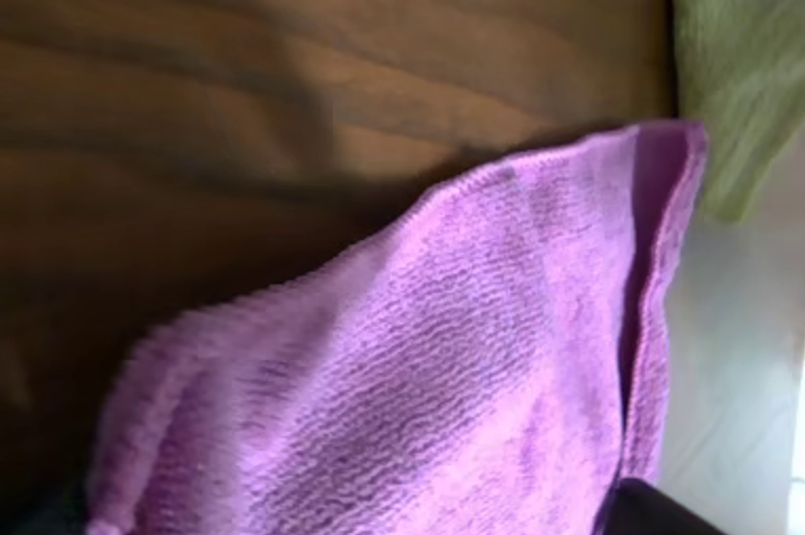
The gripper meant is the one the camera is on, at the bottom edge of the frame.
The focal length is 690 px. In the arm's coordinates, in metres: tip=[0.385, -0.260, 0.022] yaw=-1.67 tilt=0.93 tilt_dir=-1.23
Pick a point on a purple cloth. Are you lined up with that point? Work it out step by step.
Purple cloth: pixel (378, 426)
Where the gripper would land if lowered straight down: (248, 478)
Error right in the image ≈ 0.034 m
Error up in the image ≈ -0.001 m
Image right, in the arm's axes = (cos(yaw), sin(yaw)) = (cos(-1.67), sin(-1.67)) = (-0.099, -0.995)
Image up, in the arm's axes = (-sin(yaw), cos(yaw)) = (0.995, -0.099)
Move = error right * image right + error up * image up = 0.034 * (-0.099, -0.995) + (-0.001) * (0.995, -0.099) = (-0.004, -0.034) m
New position = tip + move = (0.385, -0.260) + (-0.004, -0.034) = (0.381, -0.294) m
Length of the move = sqrt((-0.004)^2 + (-0.034)^2) = 0.034 m
Lined up (within 0.02 m)? 0.034 >= 0.02, so no
